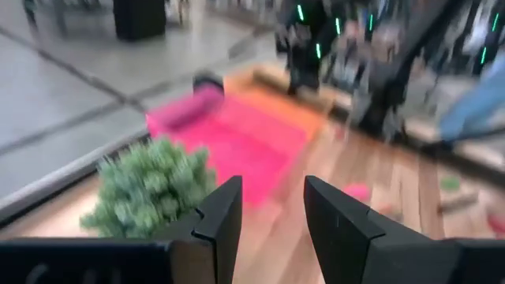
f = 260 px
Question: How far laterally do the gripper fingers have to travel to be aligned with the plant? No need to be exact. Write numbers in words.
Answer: Four inches left.

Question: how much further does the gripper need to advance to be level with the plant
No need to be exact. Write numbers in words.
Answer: Five inches.

